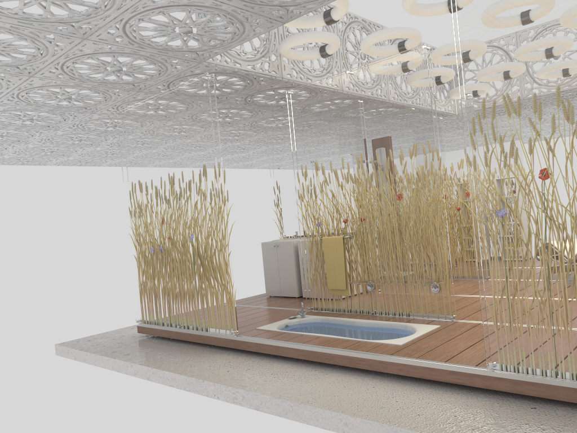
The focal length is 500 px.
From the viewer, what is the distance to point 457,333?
421 centimetres

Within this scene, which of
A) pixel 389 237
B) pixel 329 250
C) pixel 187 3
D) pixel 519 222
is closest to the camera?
pixel 519 222

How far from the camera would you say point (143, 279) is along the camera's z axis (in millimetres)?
5942

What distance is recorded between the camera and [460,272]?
7.19m

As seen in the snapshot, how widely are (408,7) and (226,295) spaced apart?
328cm

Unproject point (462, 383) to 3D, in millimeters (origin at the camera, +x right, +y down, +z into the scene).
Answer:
(1162, 1114, 3330)

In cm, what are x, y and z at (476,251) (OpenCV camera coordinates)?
(120, 22, 320)

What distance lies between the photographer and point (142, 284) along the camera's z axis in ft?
19.6

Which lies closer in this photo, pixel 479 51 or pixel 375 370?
pixel 479 51

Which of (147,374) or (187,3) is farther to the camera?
(147,374)

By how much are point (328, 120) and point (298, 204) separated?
3.42 feet

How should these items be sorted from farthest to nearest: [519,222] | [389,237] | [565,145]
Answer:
[389,237]
[519,222]
[565,145]

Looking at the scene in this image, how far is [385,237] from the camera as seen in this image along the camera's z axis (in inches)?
201

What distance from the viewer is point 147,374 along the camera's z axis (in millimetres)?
4722

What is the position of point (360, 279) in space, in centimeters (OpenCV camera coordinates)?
(77, 67, 534)

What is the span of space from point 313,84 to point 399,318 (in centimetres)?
270

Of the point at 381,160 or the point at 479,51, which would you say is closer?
the point at 479,51

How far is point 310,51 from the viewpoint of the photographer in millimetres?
6018

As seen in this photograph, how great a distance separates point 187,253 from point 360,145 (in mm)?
2162

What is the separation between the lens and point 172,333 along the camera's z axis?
18.5 ft

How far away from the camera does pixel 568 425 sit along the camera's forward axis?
107 inches

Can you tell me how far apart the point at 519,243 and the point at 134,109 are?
4503 millimetres

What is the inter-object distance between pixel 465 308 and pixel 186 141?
133 inches
